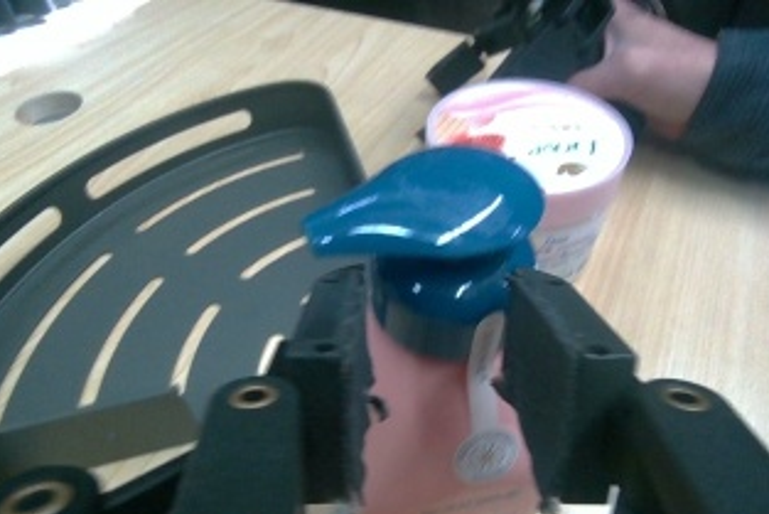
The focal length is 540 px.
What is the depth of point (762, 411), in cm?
23.4
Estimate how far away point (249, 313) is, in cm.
27.4
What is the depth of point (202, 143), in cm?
35.5
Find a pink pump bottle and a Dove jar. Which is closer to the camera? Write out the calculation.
Pink pump bottle: pixel (426, 461), depth ≈ 14.7 cm
Dove jar: pixel (534, 119), depth ≈ 25.9 cm
Depths: 14.7 < 25.9
Closer to the camera: pink pump bottle
